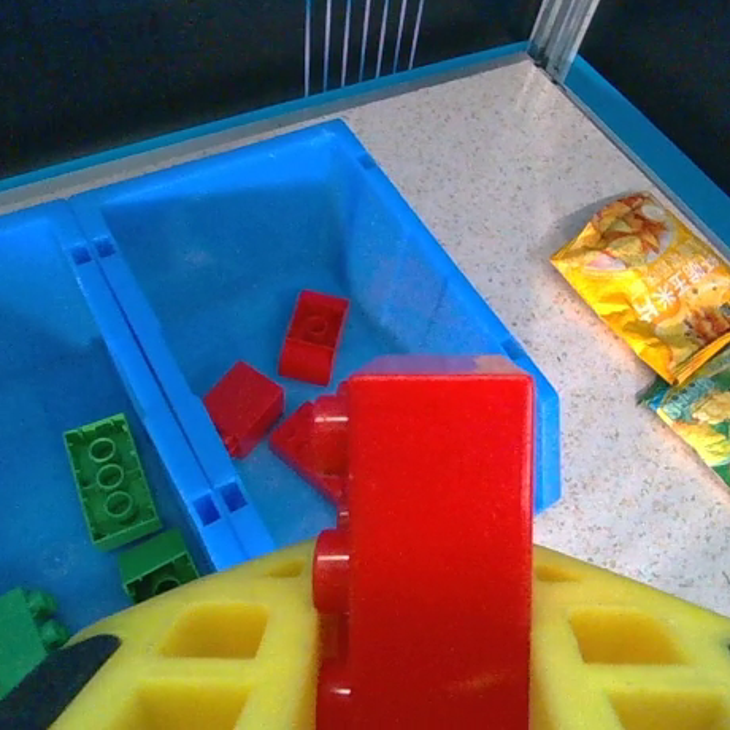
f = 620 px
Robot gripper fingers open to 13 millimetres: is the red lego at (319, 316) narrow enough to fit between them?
No

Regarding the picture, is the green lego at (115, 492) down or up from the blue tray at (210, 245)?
down

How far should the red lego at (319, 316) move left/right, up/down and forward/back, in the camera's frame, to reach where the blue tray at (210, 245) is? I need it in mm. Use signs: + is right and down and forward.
(-59, -40, -33)

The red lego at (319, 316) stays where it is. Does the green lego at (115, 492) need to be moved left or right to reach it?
right

